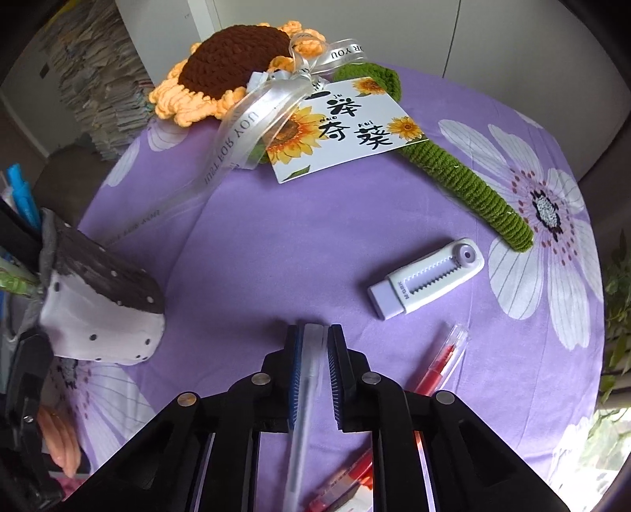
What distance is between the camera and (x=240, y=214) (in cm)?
16.1

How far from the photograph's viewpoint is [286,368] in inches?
3.38

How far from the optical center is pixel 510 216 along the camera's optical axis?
0.13m

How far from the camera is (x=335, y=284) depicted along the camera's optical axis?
14.0cm

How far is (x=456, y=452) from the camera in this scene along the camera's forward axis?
0.04 metres

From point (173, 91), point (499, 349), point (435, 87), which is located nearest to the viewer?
point (499, 349)

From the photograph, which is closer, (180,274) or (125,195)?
(180,274)

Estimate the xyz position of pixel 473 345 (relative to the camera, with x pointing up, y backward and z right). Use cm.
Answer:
(-4.7, -12.0, 9.7)

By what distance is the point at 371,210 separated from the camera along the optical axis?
0.16m

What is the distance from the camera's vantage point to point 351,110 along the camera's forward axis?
152 mm

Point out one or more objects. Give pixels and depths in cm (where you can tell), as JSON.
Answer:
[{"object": "white eraser", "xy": [428, 284], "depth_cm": 12.3}, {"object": "crocheted sunflower", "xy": [233, 63]}, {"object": "clear white pen", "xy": [306, 398]}, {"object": "table", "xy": [284, 244], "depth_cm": 15.0}]

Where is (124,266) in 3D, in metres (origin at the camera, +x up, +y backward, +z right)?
(0.001, -0.108, -0.108)

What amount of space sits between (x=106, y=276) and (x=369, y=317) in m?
0.14

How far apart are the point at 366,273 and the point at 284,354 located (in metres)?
0.07

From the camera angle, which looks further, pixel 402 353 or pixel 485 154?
pixel 485 154

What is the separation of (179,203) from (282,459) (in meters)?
0.20

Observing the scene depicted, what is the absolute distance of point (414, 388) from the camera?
116mm

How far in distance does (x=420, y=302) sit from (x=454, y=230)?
66 millimetres
